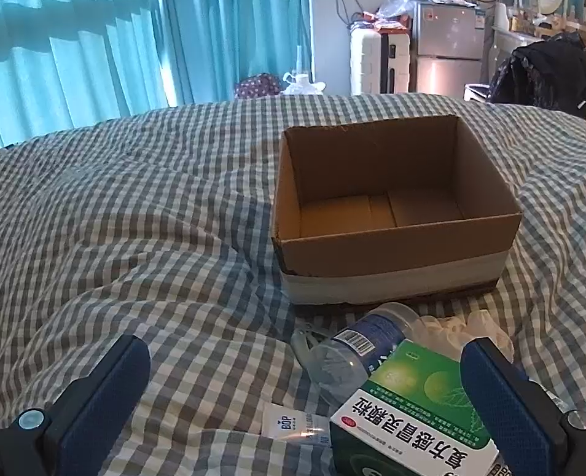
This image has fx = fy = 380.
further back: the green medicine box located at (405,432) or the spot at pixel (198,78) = the spot at pixel (198,78)
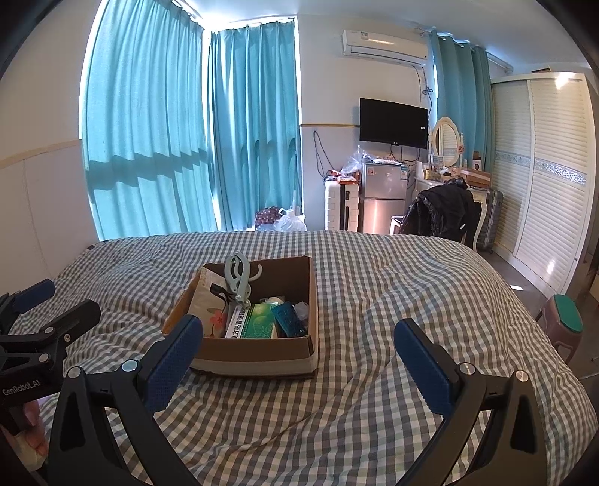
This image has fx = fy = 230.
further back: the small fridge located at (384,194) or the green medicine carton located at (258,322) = the small fridge
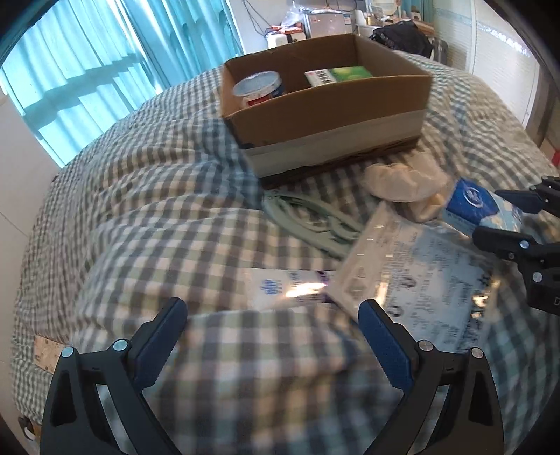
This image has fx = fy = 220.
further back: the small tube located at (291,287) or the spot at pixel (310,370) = the small tube located at (291,287)
